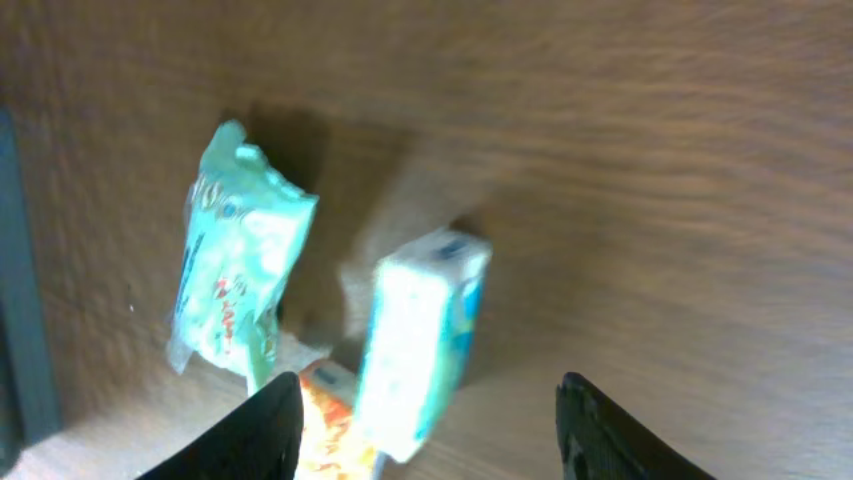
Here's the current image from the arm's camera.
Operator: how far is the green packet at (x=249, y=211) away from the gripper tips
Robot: 12.2 centimetres.
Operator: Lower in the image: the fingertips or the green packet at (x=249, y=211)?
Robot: The fingertips.
